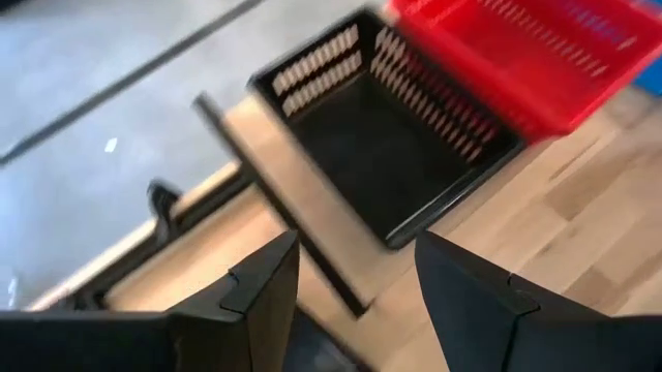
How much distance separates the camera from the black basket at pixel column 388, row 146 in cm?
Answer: 27.1
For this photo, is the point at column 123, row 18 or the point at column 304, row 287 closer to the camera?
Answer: point at column 304, row 287
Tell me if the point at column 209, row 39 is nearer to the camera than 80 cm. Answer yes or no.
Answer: no
